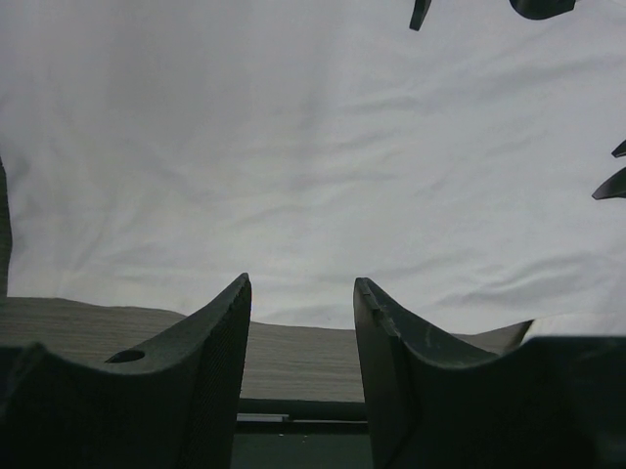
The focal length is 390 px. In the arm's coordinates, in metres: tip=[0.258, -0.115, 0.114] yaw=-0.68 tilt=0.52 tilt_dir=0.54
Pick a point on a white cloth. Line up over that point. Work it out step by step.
White cloth: pixel (309, 146)
Where the gripper would land: (275, 205)
Error right in the picture: about 0.021 m
Error up in the picture: about 0.036 m
Picture right, in the arm's axes = (cos(yaw), sin(yaw)) = (cos(-0.68), sin(-0.68)) = (0.778, -0.629)
Picture up, in the arm's axes = (-sin(yaw), cos(yaw)) = (0.629, 0.778)
Move = error right * picture right + error up * picture up = 0.021 * (0.778, -0.629) + 0.036 * (0.629, 0.778) = (0.039, 0.015) m
New position = tip + move = (0.258, -0.115) + (0.039, 0.015) = (0.297, -0.100) m
Distance to move = sqrt(0.039^2 + 0.015^2) = 0.042 m
Lined up before moving (within 0.02 m)? 0.042 >= 0.02, so no
